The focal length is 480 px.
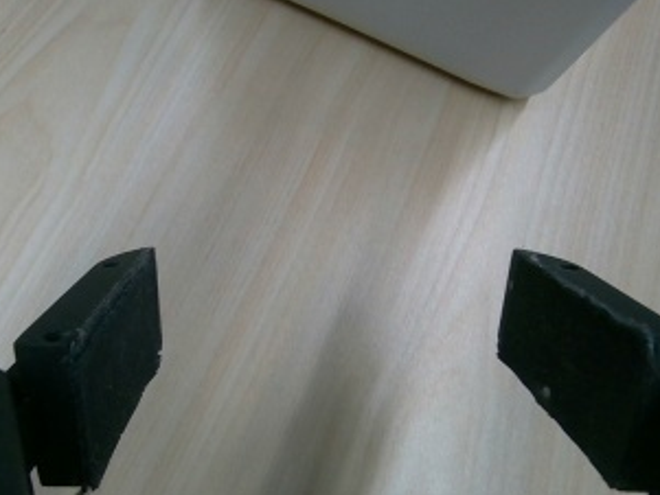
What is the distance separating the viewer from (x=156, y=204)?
0.168 meters

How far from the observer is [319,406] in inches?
6.17

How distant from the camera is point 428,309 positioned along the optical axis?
0.172 metres

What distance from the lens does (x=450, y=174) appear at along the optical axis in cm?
19.0

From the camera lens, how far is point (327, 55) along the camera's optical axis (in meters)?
0.198

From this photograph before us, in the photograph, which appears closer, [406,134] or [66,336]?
[66,336]

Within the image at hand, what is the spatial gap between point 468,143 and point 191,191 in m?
0.110

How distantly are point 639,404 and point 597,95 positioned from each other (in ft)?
0.592

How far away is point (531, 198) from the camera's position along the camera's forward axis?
19.1 centimetres

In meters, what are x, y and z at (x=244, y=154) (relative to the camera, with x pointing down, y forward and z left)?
(-0.035, 0.179, 0.033)

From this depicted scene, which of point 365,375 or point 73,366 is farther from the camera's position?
point 365,375

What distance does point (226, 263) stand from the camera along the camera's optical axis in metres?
0.166

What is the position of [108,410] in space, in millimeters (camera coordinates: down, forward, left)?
(26, 71, 35)

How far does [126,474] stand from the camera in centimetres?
14.2

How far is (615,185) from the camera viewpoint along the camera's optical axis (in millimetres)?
199

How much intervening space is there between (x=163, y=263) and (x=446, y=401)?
0.108 meters

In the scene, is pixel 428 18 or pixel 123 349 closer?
pixel 123 349

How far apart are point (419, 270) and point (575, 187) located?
7.5cm

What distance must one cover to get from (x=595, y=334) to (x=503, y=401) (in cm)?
9.6

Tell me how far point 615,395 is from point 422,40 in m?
0.152

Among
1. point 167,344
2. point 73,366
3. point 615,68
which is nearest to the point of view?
point 73,366

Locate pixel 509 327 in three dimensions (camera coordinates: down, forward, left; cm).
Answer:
(1.7, 10.1, -3.7)

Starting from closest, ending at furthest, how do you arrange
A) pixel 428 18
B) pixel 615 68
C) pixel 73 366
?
pixel 73 366
pixel 428 18
pixel 615 68
